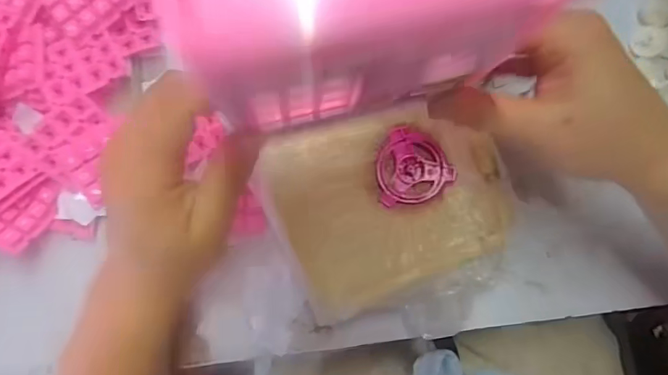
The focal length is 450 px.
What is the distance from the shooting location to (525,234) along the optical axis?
13.26 inches

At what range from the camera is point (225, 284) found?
0.351m

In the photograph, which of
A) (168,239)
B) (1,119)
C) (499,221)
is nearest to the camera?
(168,239)

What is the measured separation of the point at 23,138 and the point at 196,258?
18.6 cm

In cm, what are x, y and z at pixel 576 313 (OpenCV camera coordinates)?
(17.8, 9.2, 32.9)

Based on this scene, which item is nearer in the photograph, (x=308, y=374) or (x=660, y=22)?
(x=660, y=22)

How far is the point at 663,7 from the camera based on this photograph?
0.335 metres

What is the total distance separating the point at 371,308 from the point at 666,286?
0.680ft

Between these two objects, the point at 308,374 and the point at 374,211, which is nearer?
the point at 374,211

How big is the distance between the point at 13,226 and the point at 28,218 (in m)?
0.010

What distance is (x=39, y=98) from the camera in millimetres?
326

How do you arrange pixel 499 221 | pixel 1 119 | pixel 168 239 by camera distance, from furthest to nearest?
pixel 1 119 → pixel 499 221 → pixel 168 239

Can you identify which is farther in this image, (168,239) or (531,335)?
(531,335)

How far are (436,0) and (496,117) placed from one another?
9.3 cm

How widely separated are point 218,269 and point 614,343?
14.81 inches

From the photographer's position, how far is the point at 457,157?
1.036 feet

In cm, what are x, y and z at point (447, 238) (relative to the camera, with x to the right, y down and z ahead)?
(8.0, 3.6, 31.5)

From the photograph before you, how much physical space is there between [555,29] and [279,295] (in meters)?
0.255

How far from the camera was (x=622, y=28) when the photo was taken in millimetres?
346

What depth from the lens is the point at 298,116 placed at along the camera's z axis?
0.224m

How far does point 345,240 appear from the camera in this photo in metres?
0.314

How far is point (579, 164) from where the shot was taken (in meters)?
0.229

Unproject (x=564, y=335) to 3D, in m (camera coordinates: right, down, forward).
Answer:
(0.205, 0.132, 0.399)
